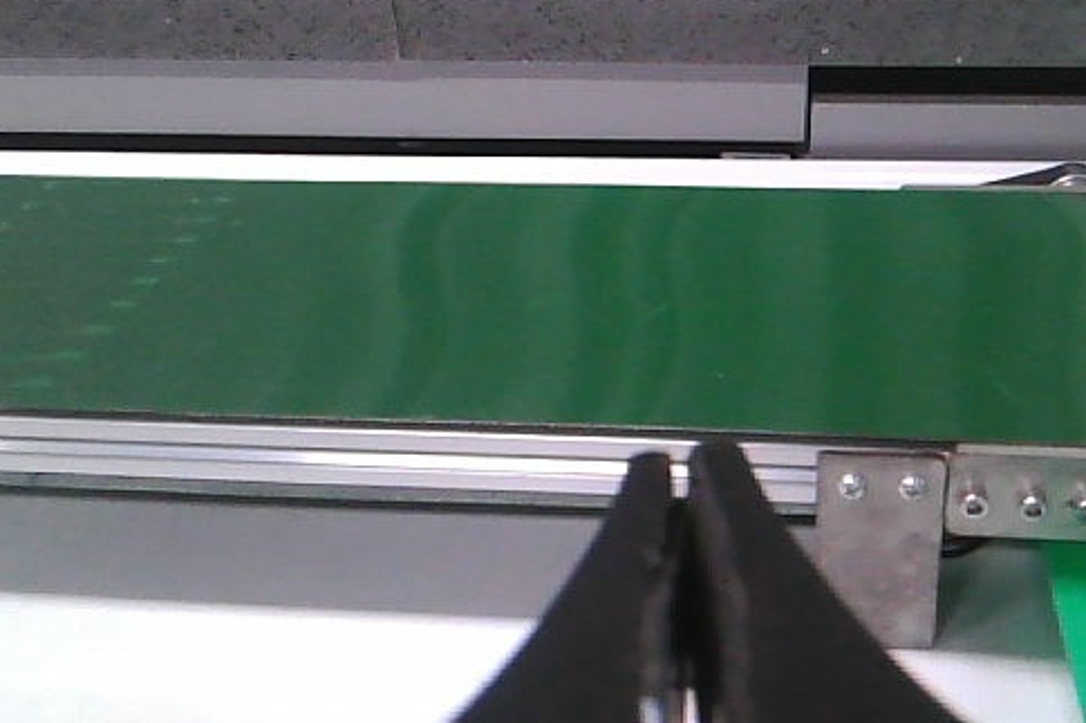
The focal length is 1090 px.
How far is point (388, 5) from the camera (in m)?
0.57
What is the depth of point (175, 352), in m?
0.33
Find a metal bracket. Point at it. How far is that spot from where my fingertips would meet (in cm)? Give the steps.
Where the fingertips would meet: pixel (698, 531), depth: about 11.7 cm
Metal bracket: pixel (878, 502), depth: about 28.2 cm
Forward = object depth - fingertip depth = 28.2 - 11.7 = 16.5 cm
Right of the fingertips: about 4.7 cm
Down from the fingertips: about 3.7 cm
Distance = sqrt(forward^2 + right^2 + down^2) = sqrt(16.5^2 + 4.7^2 + 3.7^2) = 17.6 cm
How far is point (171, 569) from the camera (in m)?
0.34
